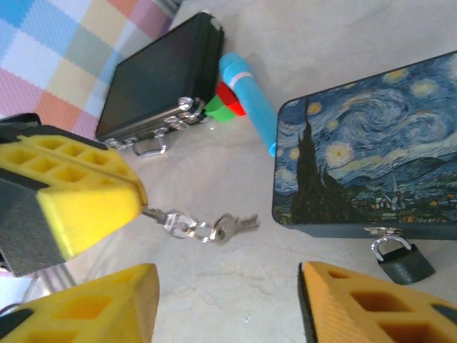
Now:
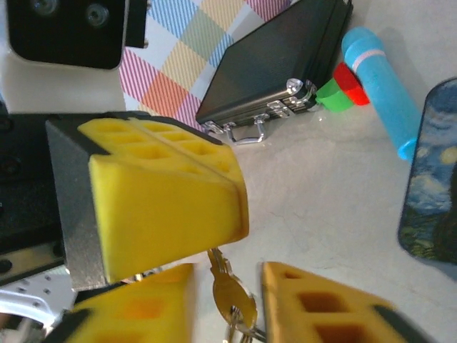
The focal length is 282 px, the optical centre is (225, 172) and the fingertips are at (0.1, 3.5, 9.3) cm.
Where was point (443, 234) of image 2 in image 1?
[295, 206]
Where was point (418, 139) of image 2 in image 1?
[276, 143]
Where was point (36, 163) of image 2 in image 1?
out of view
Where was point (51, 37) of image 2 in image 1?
out of view
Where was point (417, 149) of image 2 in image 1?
[276, 151]
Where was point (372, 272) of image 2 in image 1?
[265, 244]
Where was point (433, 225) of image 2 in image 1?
[290, 202]
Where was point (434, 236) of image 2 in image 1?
[291, 209]
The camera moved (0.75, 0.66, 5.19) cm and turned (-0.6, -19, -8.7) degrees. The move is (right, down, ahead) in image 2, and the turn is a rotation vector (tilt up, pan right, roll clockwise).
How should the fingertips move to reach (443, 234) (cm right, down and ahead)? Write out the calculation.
Same point in image 1: (295, 206)
Lens distortion: small
With the camera's turn undone = (295, 206) rotated by (0.6, 19, 8.7) degrees = (400, 228)
Parallax in x = 400 - 443 = -43 px
Pixels from centre = 400 - 225 = 175 px
Depth = (focal length × move right - pixels from centre × move ahead) / parallax = (282 × 0.75 - 175 × 5.19) / (-43) = (211.5 - 908.25) / (-43) = -696.75 / (-43) = 16.2 cm
Right of the camera ≈ 12.7 cm
Down from the camera ≈ 3.6 cm
From the fingertips = (right, down, depth) - fingertips = (12.7, 3.6, 16.2) - (0.1, 3.5, 9.3) = (12.6, 0.1, 6.9) cm
Between the fingers? no
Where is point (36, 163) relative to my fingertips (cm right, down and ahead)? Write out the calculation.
Same point in image 1: out of view, so can't triangulate
Estimated depth ≈ 10.3 cm
Right of the camera = (x - centre x) × depth / focal length = (36 - 225) × 10.3 / 282 = -6.9 cm
Down from the camera = (y - centre y) × depth / focal length = (163 - 172) × 10.3 / 282 = -0.3 cm
From the fingertips = (right, down, depth) - fingertips = (-6.9, -0.3, 10.3) - (0.1, 3.5, 9.3) = (-7.0, -3.8, 1.0) cm
Between the fingers? no
